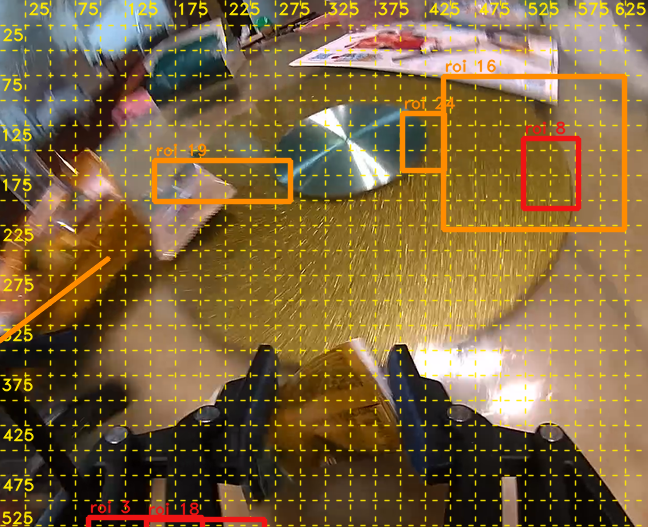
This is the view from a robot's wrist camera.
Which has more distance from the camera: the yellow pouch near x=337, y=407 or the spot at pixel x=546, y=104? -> spot at pixel x=546, y=104
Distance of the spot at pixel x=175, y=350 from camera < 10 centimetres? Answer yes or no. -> No
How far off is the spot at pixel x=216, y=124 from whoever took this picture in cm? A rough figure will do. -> 38
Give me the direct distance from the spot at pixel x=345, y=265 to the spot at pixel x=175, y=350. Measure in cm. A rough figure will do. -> 13
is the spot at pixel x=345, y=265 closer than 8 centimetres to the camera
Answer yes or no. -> No
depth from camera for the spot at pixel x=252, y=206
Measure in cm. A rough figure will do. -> 22
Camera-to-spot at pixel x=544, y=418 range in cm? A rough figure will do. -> 11
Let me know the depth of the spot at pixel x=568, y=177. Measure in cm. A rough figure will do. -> 16
